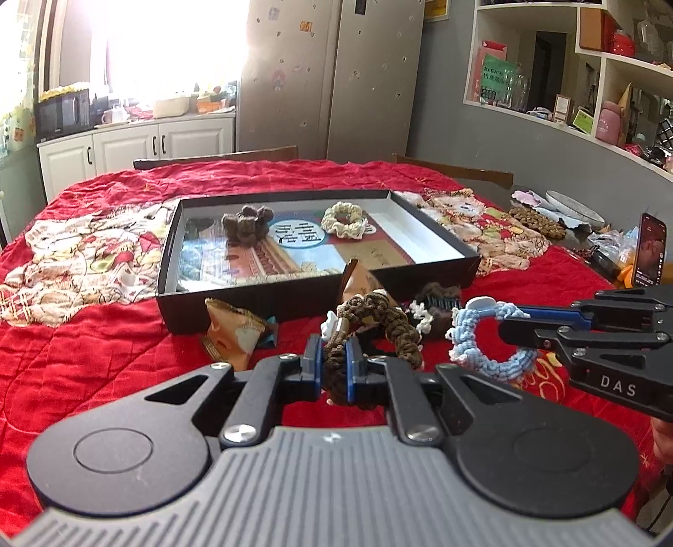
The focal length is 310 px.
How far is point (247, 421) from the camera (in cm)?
6.3
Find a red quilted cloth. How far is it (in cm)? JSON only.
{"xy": [110, 352], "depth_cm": 20.1}
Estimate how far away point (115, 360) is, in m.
0.196
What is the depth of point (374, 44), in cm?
126.0
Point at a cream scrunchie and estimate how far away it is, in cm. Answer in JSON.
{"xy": [353, 230], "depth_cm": 38.2}
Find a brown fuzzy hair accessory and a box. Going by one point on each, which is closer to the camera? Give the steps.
Brown fuzzy hair accessory: at (246, 228), depth ≈ 33.9 cm
Box: at (412, 251), depth ≈ 37.9 cm
Depths: 33.9 < 37.9
Closer to the camera: brown fuzzy hair accessory
